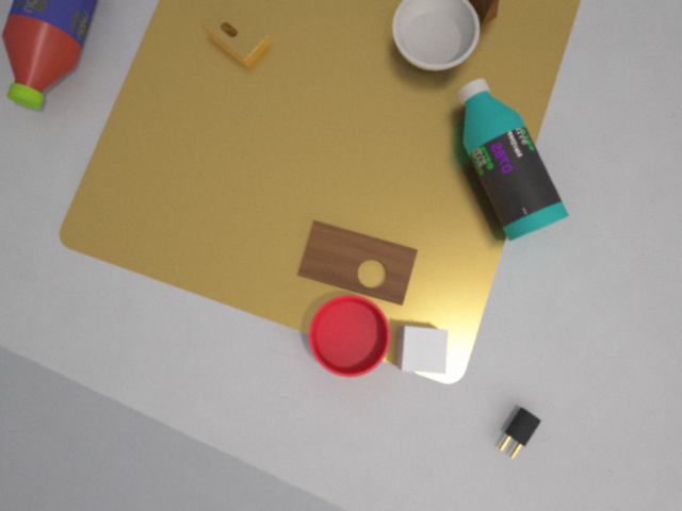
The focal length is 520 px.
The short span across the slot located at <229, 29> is 1.0 centimetres.
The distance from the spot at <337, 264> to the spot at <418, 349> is 11.9 centimetres.
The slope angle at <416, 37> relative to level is 0 degrees.
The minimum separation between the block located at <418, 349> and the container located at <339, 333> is 1.2 centimetres.
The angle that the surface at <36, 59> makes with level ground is 44 degrees.
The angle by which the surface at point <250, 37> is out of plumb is 90 degrees.
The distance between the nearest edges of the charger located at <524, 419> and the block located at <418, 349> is 8.6 centimetres.
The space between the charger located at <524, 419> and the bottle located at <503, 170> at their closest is 16.5 centimetres.
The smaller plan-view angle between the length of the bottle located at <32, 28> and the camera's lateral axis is 77 degrees.
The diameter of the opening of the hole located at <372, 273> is 3.0 centimetres.
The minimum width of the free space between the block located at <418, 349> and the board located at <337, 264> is 2.1 centimetres.
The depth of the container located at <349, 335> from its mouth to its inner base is 2.8 centimetres.
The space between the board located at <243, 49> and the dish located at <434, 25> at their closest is 13.3 centimetres.
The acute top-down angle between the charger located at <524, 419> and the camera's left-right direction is 54 degrees.
